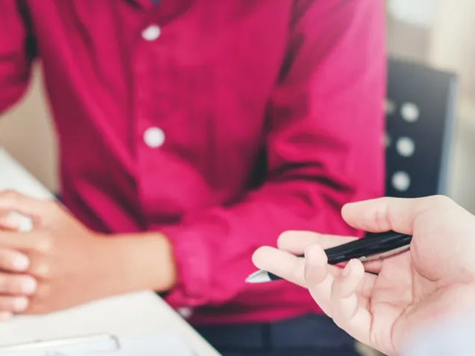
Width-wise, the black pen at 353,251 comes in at 1.2 cm.
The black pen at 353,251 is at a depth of 80.5 cm.
